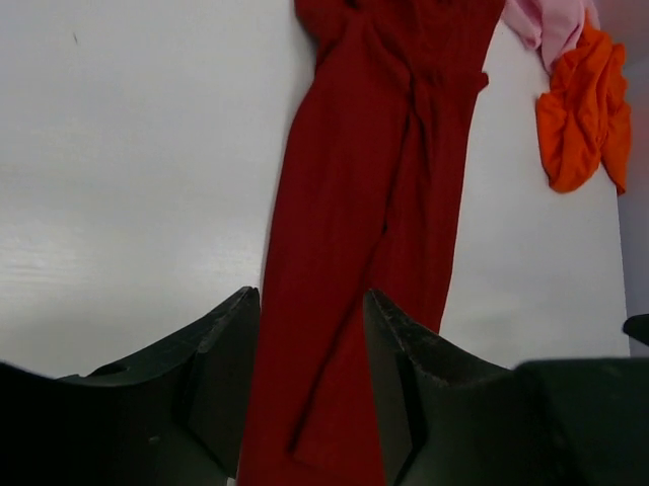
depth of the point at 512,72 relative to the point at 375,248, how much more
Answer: 0.172 m
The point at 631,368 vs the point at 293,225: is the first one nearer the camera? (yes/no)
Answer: Yes
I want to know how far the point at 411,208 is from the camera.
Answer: 0.400 m
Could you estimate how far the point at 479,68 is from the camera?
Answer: 0.486 m
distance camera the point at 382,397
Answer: 0.100 m
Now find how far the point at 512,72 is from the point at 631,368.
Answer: 0.615 m
